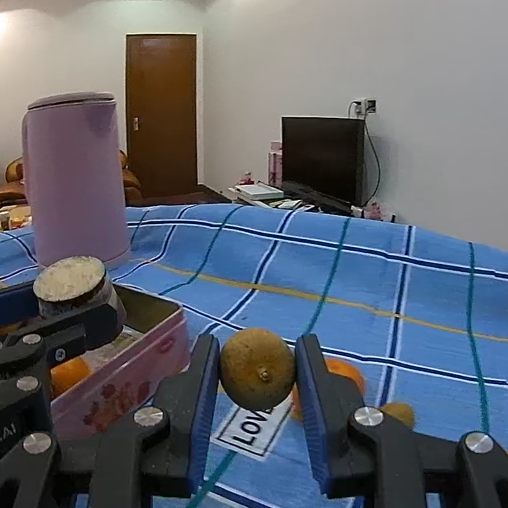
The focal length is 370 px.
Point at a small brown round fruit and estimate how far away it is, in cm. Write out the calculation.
Pixel: (257, 369)
Opposite edges: (257, 328), (257, 410)
Apparent size = 410 - 328 = 82 px
Real size ≈ 2.6 cm
Depth = focal length · real size / apparent size = 370 · 2.6 / 82 = 11.7 cm
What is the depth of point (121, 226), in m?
0.48
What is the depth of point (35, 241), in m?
0.45
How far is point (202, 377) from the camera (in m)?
0.10
